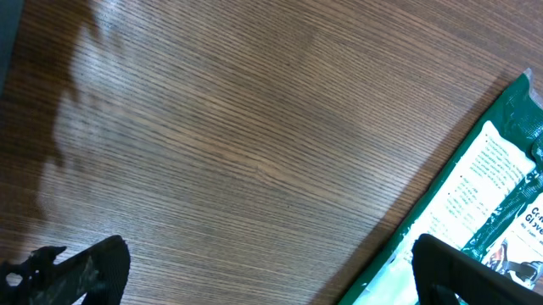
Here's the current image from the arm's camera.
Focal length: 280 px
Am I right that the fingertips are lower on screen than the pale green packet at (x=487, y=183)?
Yes.
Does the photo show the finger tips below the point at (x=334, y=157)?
Yes.
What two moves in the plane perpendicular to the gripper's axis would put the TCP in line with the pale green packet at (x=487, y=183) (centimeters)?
Right by 16 centimeters, down by 4 centimeters.
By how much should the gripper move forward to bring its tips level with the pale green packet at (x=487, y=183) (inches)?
4 inches.
